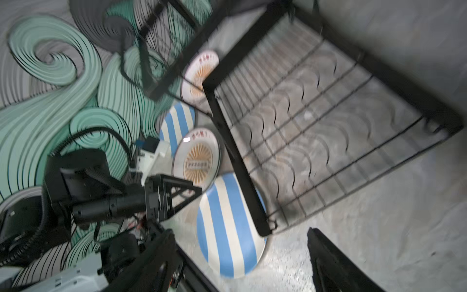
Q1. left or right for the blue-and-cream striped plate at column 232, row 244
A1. left

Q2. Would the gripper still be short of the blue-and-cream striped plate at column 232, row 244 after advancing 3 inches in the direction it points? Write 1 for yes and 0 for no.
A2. 1

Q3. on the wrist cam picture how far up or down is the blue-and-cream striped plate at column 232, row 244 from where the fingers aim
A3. down 10.3 inches

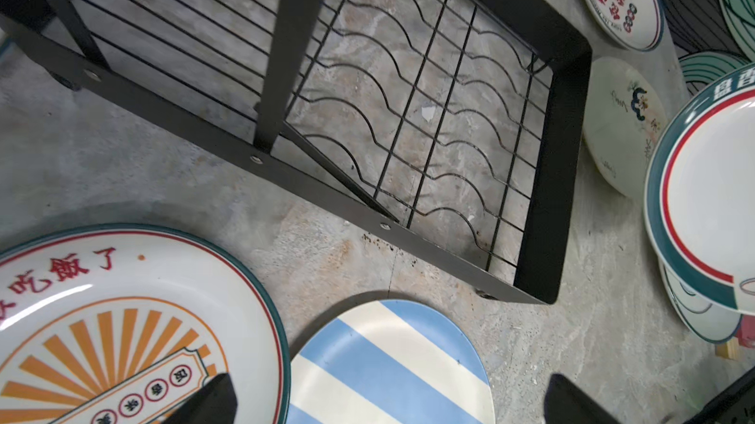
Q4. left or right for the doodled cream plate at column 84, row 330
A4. left

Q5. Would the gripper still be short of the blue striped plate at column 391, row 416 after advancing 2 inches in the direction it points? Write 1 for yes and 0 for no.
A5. 1

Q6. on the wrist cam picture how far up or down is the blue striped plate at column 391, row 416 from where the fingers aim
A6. down 6.9 inches

